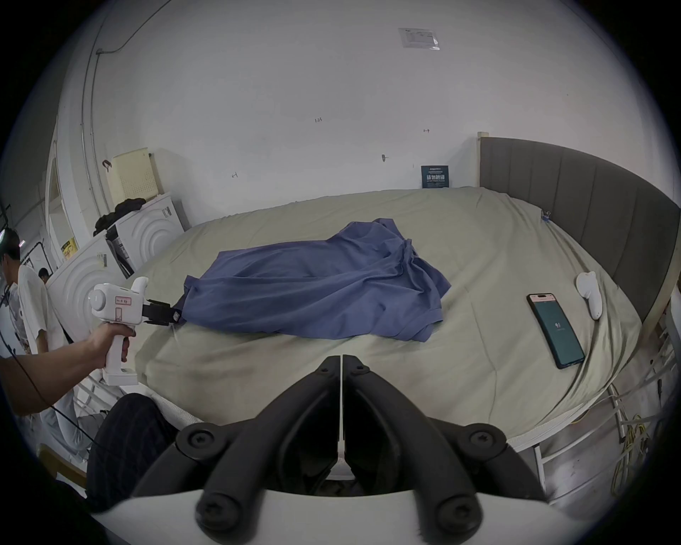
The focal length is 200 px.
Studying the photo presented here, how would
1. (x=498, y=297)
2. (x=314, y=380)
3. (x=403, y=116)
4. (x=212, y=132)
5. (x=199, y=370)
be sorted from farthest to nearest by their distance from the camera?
(x=212, y=132) → (x=403, y=116) → (x=498, y=297) → (x=199, y=370) → (x=314, y=380)

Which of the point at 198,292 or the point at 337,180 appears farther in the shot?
the point at 337,180

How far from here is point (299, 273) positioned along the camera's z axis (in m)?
0.455

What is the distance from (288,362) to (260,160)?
1.250 m

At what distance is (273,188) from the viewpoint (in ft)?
3.922

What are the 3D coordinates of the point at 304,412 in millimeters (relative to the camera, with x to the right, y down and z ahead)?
(-13, 51, 61)

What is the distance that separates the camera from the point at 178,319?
372 mm

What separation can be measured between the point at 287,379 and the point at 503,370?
306mm

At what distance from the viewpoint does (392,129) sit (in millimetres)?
932

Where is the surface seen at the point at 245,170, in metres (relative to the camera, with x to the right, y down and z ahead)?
(-0.635, -0.679, 1.132)

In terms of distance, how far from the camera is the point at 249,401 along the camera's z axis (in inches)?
8.98

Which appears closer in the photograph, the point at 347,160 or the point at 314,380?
the point at 314,380

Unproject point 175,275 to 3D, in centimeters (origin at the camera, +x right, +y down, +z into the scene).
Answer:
(-62.8, 1.1, 59.6)

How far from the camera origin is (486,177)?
2.714 feet

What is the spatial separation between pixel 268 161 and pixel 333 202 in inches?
22.50

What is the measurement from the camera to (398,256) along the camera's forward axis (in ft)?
1.319

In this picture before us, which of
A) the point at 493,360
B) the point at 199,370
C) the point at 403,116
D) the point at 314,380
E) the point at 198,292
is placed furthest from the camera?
the point at 403,116

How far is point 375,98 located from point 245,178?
3.121 feet

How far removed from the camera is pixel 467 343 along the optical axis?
0.248 metres

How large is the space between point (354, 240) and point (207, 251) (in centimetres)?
62.9

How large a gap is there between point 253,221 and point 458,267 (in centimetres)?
93.0

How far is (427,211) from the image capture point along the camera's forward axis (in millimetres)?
654

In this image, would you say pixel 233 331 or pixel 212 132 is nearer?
pixel 233 331
